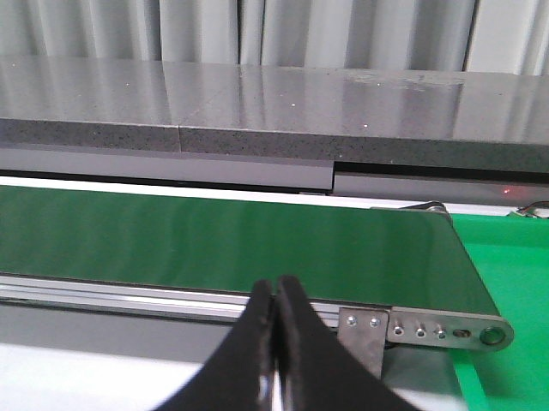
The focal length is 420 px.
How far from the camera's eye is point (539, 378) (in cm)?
32.5

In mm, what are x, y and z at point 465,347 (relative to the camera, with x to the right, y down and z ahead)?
(133, 105, 294)

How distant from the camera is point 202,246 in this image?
36.3 centimetres

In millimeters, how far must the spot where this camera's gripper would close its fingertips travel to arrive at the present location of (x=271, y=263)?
226

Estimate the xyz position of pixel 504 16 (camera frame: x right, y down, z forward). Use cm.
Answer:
(56.2, -43.2, 102.6)

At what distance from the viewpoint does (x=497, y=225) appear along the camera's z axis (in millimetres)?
490

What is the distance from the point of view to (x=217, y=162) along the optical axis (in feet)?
2.03

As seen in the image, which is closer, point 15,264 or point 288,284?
point 288,284

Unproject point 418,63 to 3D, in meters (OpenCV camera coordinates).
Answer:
(0.402, -0.362, 1.168)

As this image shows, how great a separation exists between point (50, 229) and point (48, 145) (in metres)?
0.30

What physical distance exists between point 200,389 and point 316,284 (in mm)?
256

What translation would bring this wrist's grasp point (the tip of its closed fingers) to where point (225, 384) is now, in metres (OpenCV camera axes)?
(-0.010, -0.002, -0.049)

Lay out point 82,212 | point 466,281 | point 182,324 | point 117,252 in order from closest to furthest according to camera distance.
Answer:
point 466,281 → point 117,252 → point 182,324 → point 82,212

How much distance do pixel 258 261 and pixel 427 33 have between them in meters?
1.03

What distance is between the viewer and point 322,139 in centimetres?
57.8

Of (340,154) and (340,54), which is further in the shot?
(340,54)

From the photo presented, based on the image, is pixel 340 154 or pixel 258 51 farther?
pixel 258 51

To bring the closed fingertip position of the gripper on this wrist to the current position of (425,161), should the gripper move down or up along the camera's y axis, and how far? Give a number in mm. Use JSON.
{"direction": "up", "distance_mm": 78}

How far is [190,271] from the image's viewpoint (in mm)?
329

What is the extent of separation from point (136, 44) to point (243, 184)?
0.80 metres

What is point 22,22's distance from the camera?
1240 millimetres

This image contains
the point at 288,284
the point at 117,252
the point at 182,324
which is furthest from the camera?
the point at 182,324

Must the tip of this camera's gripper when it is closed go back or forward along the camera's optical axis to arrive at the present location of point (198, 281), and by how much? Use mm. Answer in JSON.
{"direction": "forward", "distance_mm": 202}

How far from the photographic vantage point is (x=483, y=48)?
1.07 meters

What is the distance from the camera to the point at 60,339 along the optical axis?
0.36 metres

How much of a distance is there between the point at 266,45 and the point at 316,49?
14.0 cm

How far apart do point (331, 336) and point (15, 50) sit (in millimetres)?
1489
